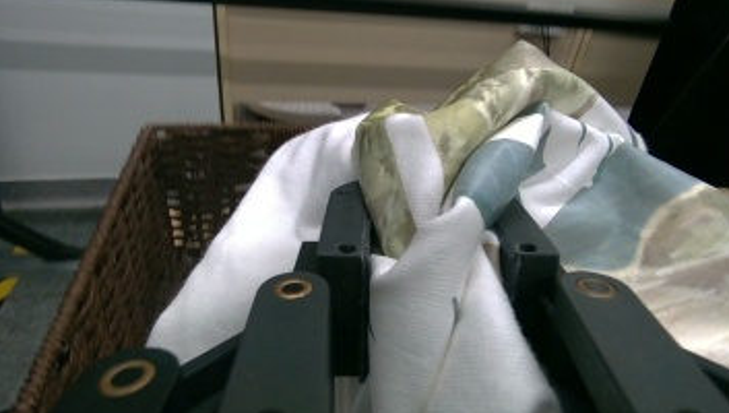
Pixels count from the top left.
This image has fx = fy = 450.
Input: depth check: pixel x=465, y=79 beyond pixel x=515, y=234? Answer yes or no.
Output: Yes
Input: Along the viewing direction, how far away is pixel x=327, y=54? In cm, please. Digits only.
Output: 133.5
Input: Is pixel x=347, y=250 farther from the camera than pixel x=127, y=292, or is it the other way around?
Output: pixel x=127, y=292
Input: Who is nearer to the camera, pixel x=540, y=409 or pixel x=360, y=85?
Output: pixel x=540, y=409
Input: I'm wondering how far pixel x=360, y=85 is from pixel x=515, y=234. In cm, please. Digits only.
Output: 138.6
